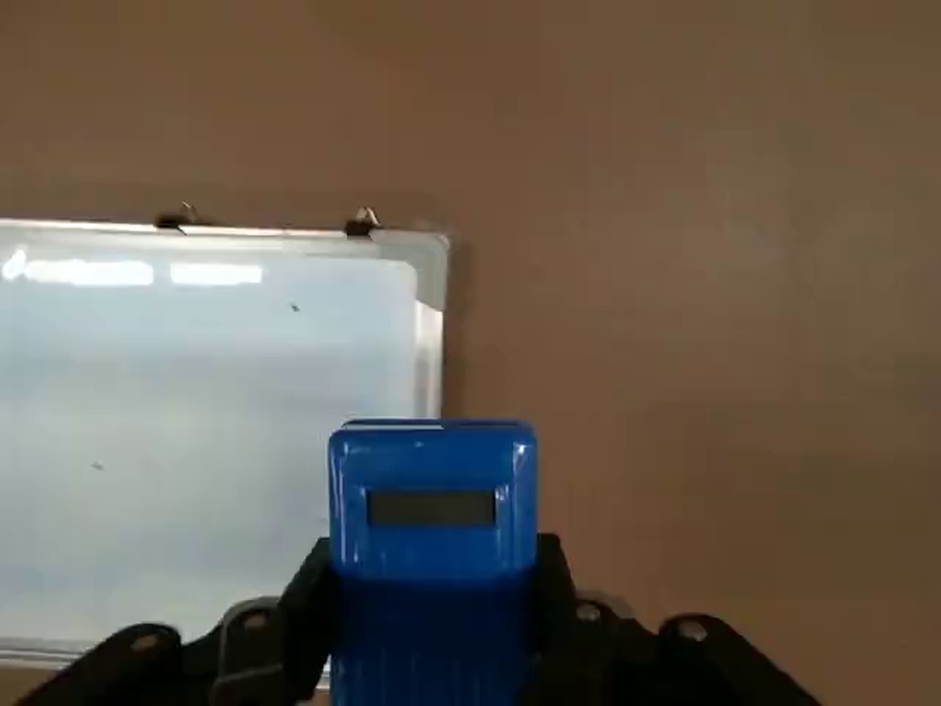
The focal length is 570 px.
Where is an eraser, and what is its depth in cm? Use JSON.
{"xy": [431, 508], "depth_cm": 13.0}
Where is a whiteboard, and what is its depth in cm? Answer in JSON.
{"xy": [208, 427], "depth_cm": 36.1}
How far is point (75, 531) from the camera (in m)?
0.37
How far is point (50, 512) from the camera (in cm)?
37.2
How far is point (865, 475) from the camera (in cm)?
34.7
